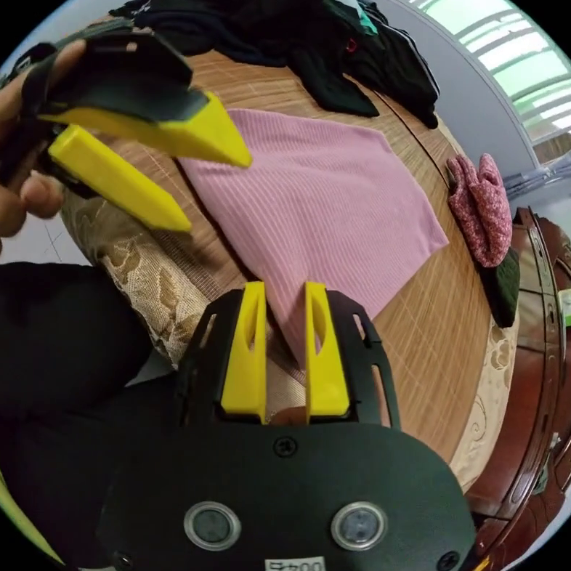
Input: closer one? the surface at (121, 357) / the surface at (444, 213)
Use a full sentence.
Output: The nearer to the camera, of the surface at (121, 357) and the surface at (444, 213), is the surface at (121, 357).
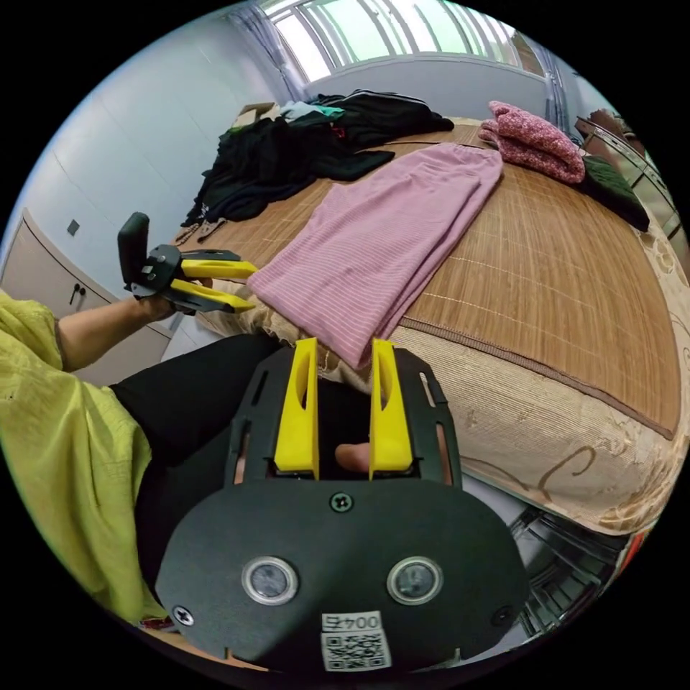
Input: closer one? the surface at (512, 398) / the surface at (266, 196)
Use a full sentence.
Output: The nearer to the camera, of the surface at (512, 398) and the surface at (266, 196), is the surface at (512, 398).
